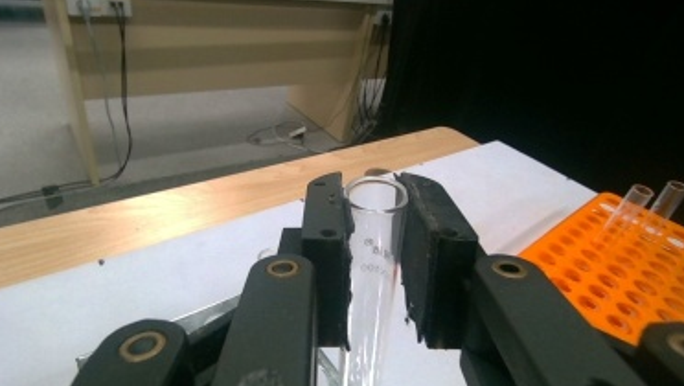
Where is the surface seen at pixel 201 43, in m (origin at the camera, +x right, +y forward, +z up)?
(-0.506, 1.427, 0.538)

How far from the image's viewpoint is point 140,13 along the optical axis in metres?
1.26

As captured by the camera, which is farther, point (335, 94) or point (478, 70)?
point (335, 94)

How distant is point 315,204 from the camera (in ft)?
0.32

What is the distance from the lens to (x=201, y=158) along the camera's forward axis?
5.715 feet

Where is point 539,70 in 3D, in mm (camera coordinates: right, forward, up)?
(572, 1175, 354)

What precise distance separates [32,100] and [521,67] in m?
2.22

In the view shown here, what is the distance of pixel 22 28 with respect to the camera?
2.83 metres

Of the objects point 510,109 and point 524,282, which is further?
point 510,109

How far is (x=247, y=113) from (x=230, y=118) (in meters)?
0.12

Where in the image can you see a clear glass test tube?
(374, 258)

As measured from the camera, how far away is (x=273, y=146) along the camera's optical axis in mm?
1946

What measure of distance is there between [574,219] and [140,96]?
4.673 feet

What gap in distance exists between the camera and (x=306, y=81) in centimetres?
178.7

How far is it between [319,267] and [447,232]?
1.09 inches

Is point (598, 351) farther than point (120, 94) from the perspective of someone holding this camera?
No

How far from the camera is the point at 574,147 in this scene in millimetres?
1120

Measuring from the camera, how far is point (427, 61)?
1.45m
